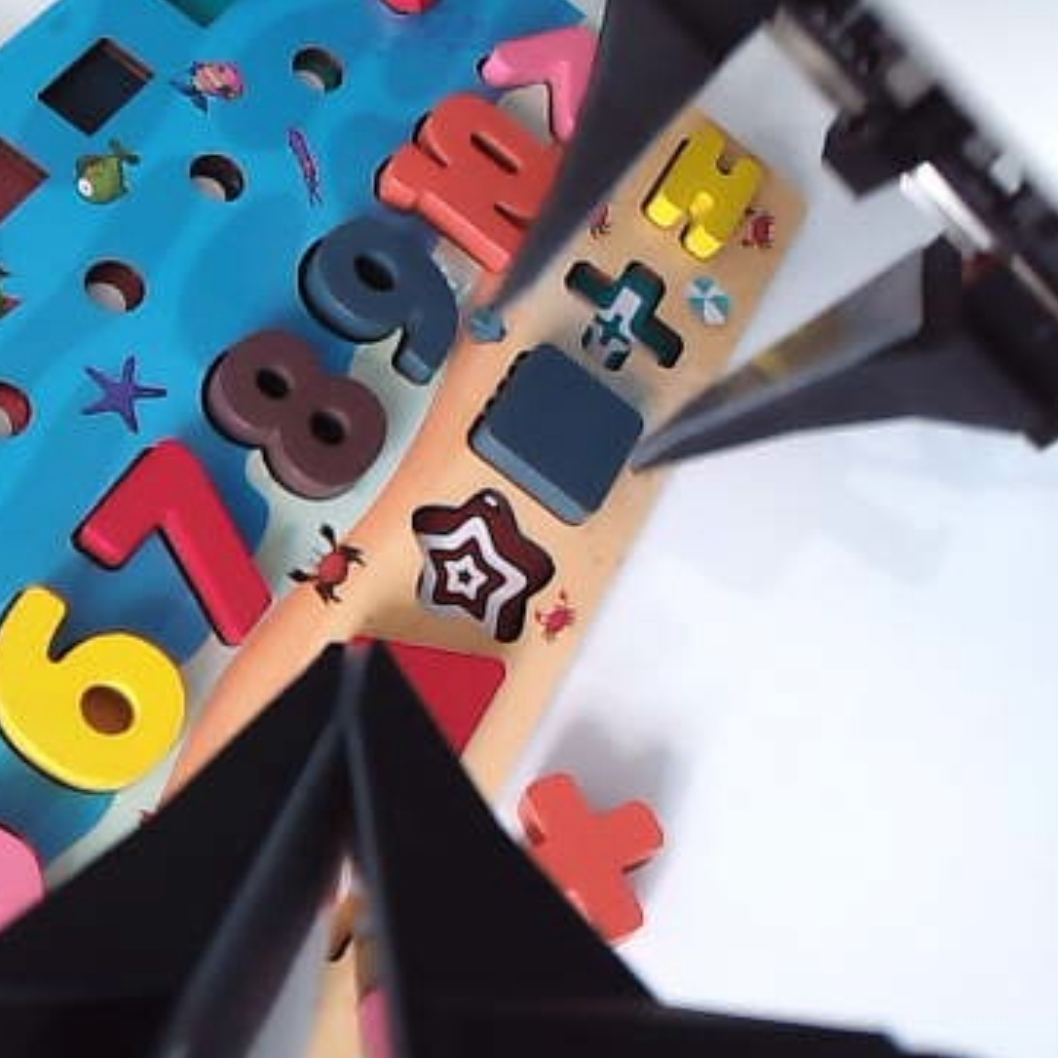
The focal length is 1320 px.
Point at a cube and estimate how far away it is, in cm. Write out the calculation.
Position in the image: (559, 428)
Endpoints: (497, 386), (616, 476)
Size in the image = √((616 - 497)² + (476 - 386)²) = 149 px
Real size ≈ 3.7 cm
Depth = focal length × real size / size in the image = 1320 × 3.7 / 149 = 32.8 cm
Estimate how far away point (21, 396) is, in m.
0.29
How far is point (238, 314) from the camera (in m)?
0.31
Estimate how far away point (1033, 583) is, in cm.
35.6
